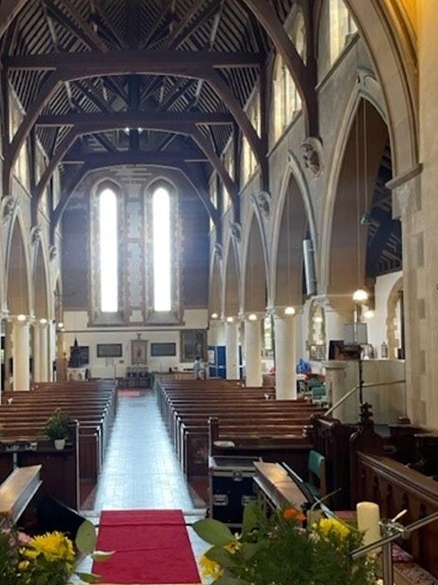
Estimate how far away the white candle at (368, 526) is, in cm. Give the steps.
Opposite edges: (364, 501), (369, 545)
Actual size: about 17.3 cm
Size in pixels = sqrt((369 - 364)^2 + (545 - 501)^2) = 44 px
Focal length: about 610 px
Distance from the camera = focal length * actual size / size in pixels = 610 * 17.3 / 44 = 239.8 cm
